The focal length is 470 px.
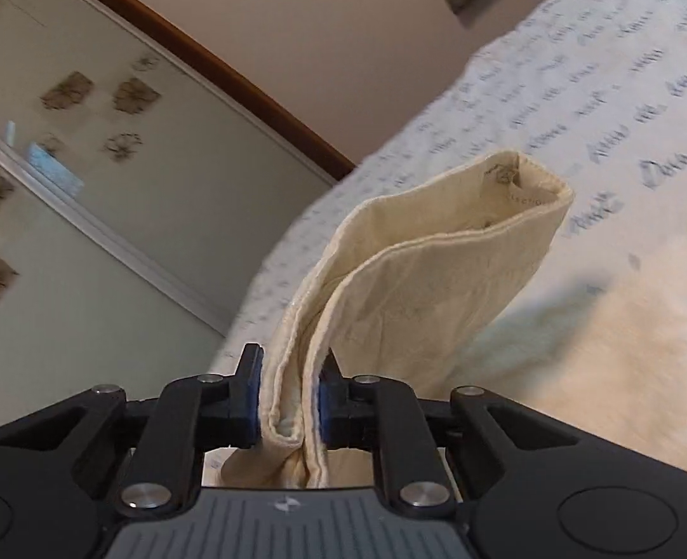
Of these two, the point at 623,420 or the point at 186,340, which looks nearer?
the point at 623,420

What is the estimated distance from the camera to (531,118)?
443 mm

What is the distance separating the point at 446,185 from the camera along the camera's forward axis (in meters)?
0.166

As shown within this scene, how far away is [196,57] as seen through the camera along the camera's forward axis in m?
1.634

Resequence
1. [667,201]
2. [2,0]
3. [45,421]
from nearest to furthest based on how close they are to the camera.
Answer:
[45,421]
[667,201]
[2,0]

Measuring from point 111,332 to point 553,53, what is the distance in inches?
42.74

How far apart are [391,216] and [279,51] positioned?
1.653 meters

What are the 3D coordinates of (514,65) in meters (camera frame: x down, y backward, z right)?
(-0.278, -0.553, 0.233)

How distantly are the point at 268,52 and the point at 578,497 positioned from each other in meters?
1.790

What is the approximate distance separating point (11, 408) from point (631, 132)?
3.797 feet

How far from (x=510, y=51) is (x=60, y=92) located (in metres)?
1.332

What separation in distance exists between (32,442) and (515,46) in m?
0.707

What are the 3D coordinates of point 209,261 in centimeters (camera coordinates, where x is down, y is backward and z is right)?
(-5.1, -134.7, -39.0)

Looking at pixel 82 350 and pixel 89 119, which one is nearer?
pixel 82 350

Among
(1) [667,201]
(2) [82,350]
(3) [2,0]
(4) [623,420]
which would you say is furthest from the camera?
(3) [2,0]

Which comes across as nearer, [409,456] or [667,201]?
[409,456]

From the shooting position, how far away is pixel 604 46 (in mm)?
377

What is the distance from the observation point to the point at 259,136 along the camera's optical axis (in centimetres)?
172.3

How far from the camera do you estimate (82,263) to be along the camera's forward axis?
1.081 meters

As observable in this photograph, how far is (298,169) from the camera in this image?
69.97 inches

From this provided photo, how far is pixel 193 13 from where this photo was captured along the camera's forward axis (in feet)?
5.014

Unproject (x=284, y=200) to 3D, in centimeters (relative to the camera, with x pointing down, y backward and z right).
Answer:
(-28.1, -165.7, -20.8)

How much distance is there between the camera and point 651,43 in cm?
30.8
